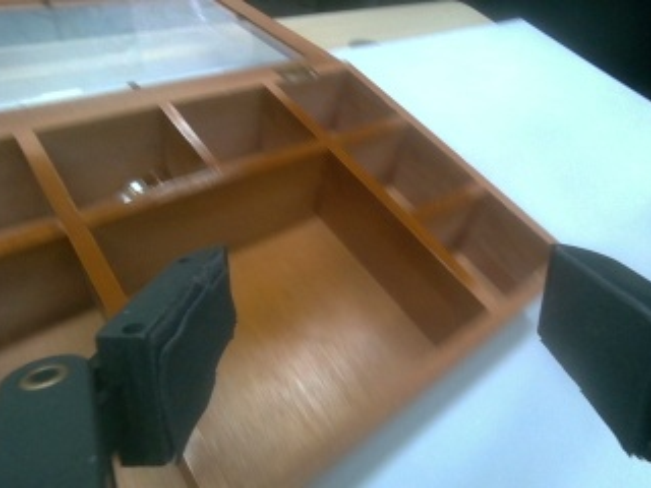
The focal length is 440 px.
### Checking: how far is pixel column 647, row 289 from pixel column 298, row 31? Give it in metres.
0.458 m.

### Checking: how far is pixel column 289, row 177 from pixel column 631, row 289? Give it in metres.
0.179 m.

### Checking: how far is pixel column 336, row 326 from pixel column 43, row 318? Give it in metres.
0.130 m.

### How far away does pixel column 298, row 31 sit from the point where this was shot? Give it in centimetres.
46.0 cm.

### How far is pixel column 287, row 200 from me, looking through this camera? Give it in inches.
9.6 in.

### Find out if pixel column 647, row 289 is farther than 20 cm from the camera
No.

